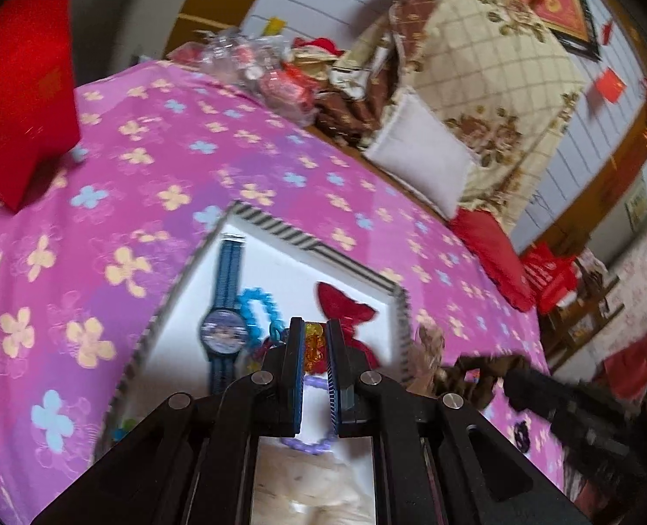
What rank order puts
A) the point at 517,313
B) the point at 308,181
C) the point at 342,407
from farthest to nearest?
the point at 517,313
the point at 308,181
the point at 342,407

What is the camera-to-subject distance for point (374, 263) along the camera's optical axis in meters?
0.382

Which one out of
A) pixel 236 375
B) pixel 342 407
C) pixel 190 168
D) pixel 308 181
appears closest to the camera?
pixel 342 407

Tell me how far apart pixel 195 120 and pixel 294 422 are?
47.0 centimetres

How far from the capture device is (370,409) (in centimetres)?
7.1

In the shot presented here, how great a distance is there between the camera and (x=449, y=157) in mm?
859

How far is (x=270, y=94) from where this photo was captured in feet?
2.052

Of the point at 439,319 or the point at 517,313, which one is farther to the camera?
the point at 517,313

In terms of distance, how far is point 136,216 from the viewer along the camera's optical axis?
0.703 feet

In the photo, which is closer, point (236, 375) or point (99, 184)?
point (236, 375)

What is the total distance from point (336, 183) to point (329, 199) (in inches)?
2.80

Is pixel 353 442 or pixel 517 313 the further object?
pixel 517 313

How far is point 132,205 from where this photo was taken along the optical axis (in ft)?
0.715

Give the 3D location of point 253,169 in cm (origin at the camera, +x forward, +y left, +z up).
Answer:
(36.9, 10.3, 13.7)

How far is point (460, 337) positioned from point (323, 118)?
0.693 meters

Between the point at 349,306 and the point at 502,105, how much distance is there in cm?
102.5

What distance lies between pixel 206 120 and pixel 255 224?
28.3 centimetres

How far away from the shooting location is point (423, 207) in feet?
2.710

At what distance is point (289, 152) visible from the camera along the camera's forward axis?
46.8cm

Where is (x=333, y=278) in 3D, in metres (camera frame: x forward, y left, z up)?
(0.306, -0.012, -0.018)

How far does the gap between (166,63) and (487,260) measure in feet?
3.369

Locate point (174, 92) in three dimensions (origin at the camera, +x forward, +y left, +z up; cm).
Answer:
(37.7, 28.1, 32.9)

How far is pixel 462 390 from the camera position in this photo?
0.484ft
